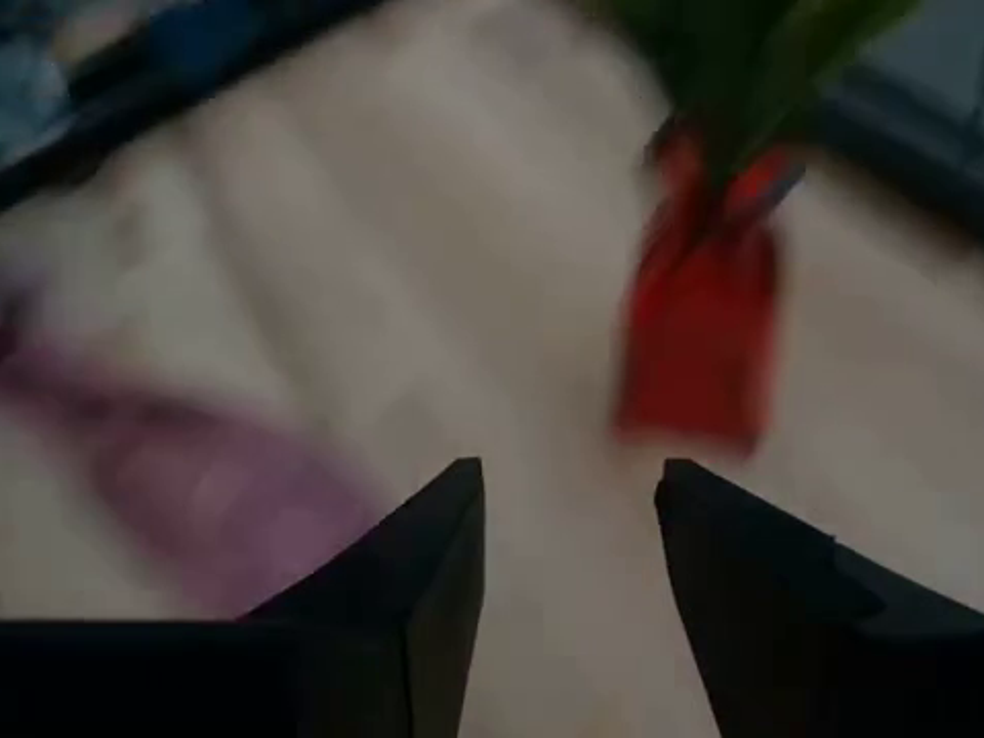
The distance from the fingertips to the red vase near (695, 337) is ninety millimetres.
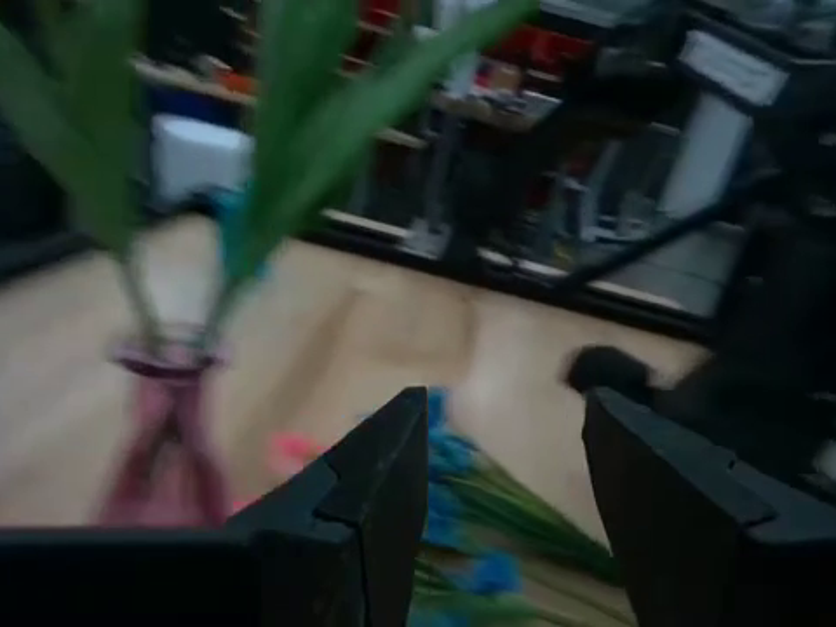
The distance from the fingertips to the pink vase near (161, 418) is one hundred twenty-nine millimetres.
